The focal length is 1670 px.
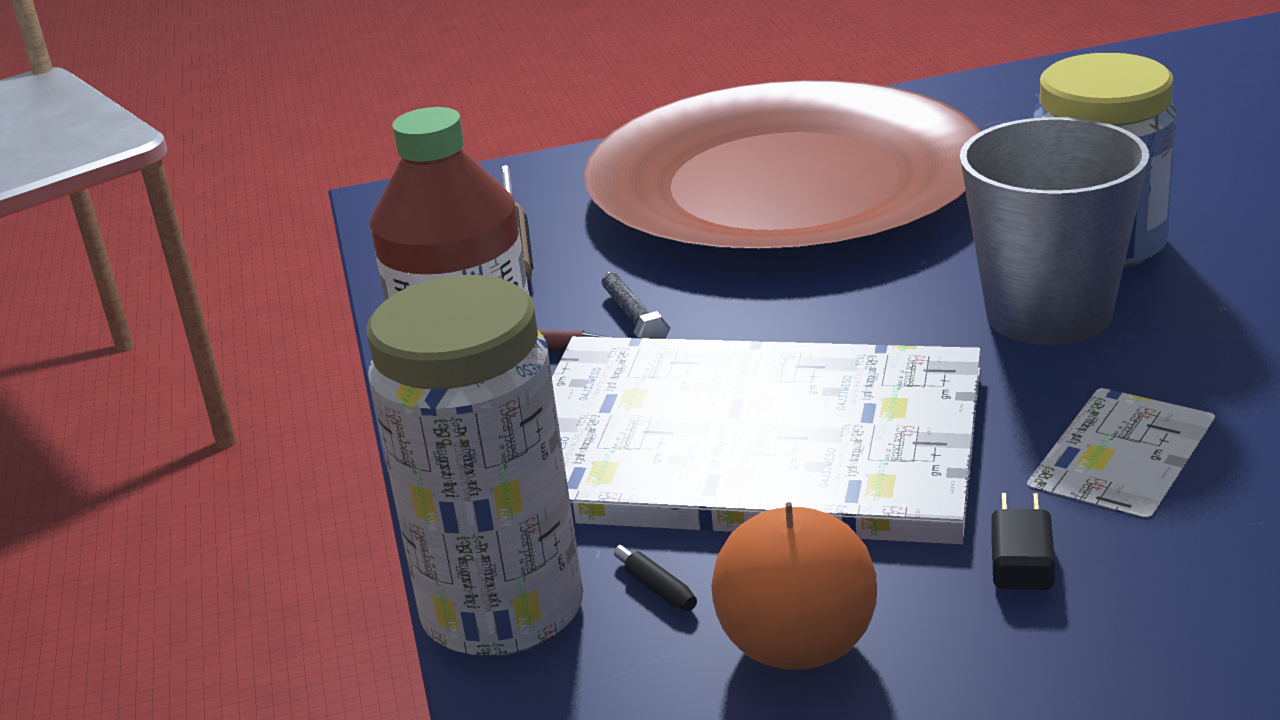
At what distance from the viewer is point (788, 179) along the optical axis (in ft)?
3.243

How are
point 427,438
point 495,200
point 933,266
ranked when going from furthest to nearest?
point 933,266 > point 495,200 > point 427,438

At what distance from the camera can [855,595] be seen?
1.970ft

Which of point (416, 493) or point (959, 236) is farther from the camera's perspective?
point (959, 236)

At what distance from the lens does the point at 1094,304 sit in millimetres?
796

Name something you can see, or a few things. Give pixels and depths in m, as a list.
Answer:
- cup (1052, 234): 0.767 m
- card (1122, 452): 0.724 m

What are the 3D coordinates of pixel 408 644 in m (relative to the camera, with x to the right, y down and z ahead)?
(-0.267, 0.328, 1.929)

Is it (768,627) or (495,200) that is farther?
(495,200)

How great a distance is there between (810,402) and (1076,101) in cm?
20.9

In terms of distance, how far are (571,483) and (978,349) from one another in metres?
0.207

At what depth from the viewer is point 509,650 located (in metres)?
0.642

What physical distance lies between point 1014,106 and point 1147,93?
243 mm

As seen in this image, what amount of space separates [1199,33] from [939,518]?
1.952 feet

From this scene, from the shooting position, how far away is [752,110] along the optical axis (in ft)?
3.493

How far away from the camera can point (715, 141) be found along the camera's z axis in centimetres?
104.4

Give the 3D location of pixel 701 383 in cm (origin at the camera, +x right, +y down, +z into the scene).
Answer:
(2.9, 1.1, 78.6)

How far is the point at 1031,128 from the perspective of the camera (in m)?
0.824

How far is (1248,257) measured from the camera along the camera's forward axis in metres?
0.862
